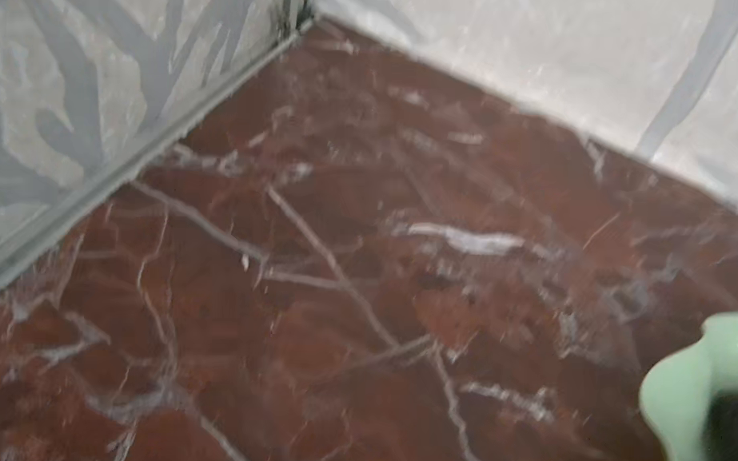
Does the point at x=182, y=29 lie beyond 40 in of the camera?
Nope.

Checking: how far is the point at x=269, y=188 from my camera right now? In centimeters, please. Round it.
38

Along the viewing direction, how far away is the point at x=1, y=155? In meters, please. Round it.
0.34

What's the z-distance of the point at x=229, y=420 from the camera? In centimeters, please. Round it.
28

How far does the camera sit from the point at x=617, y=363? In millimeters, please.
347

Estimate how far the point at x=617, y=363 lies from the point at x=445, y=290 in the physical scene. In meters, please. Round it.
0.12

